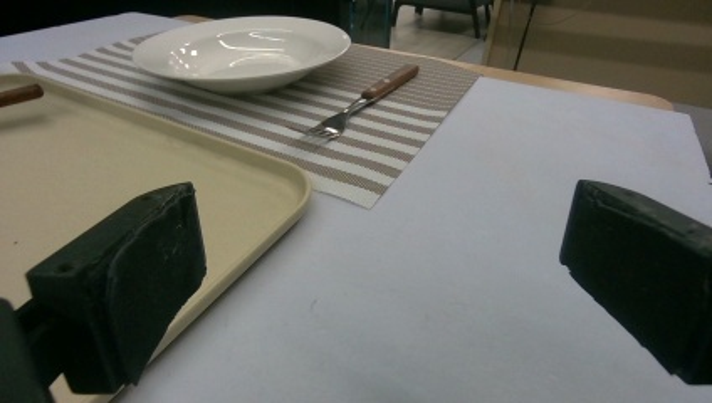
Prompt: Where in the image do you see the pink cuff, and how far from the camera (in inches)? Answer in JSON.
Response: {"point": null, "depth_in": null}

Prompt: Distance of pixel (123, 150) relative to pixel (610, 86), in inches? Answer in JSON.
Response: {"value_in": 60.0}

Prompt: Who's closer to the camera, pixel (160, 382) or pixel (279, 172)? Answer in JSON.
Response: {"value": "pixel (160, 382)"}

Prompt: Find the placemat. Give the pixel, then the depth in inches. Answer in JSON.
Response: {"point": [403, 136], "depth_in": 11.6}

